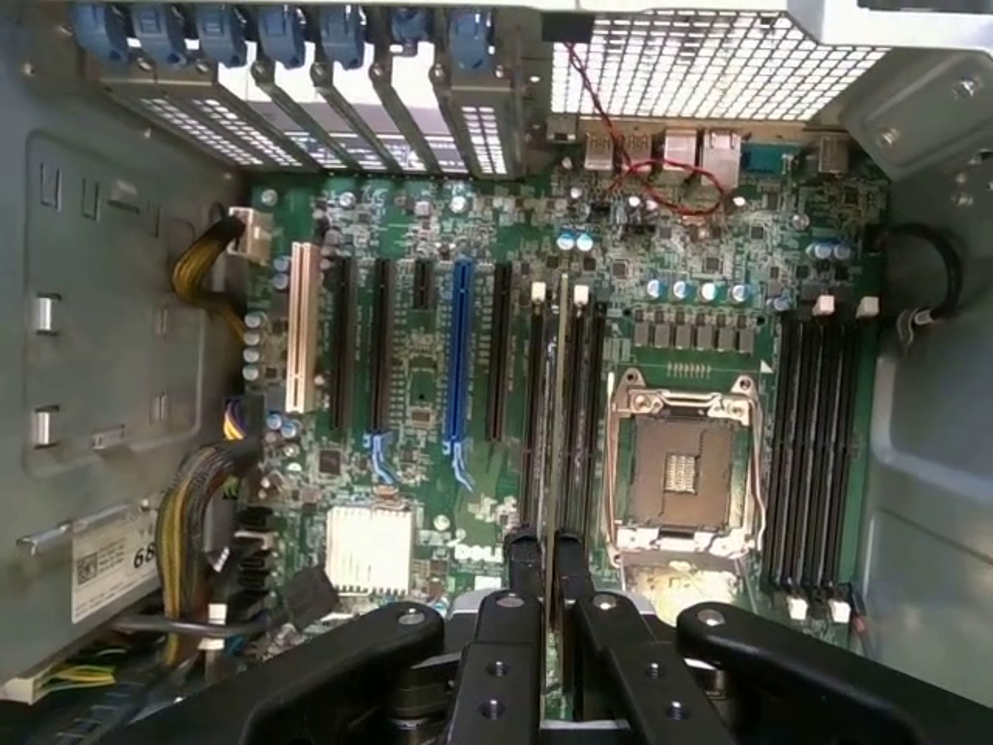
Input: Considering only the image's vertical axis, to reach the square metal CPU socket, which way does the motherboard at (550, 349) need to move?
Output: down
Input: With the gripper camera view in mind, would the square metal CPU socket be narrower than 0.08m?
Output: yes
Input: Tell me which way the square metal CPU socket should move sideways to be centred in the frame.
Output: left
